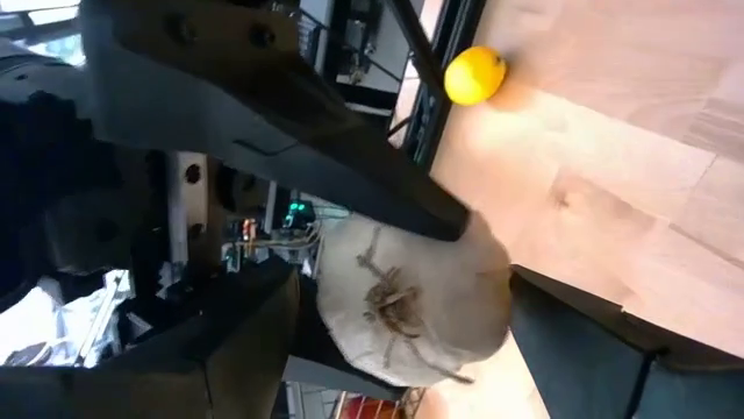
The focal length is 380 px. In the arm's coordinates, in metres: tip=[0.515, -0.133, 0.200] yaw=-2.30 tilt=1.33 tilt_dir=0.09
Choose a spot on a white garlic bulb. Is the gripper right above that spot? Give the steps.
White garlic bulb: pixel (409, 305)
Spot straight below the gripper: right of the image
Gap right in the image: about 0.021 m, after correcting for the viewing angle (in raw pixels, the point is left of the landing spot)
Gap up in the image: about -0.010 m
Image right, in the arm's axes = (cos(yaw), sin(yaw)) = (cos(-2.30), sin(-2.30)) = (-0.666, -0.746)
Image up, in the arm's axes = (-sin(yaw), cos(yaw)) = (0.746, -0.666)
Move = gap right * image right + gap up * image up = 0.021 * (-0.666, -0.746) + (-0.010) * (0.746, -0.666) = (-0.021, -0.009) m
Goal = tip + move = (0.515, -0.133) + (-0.021, -0.009) = (0.494, -0.142) m
Distance to move = sqrt((-0.021)^2 + (-0.009)^2) = 0.023 m
Lined up (within 0.02 m)? 0.023 >= 0.02, so no
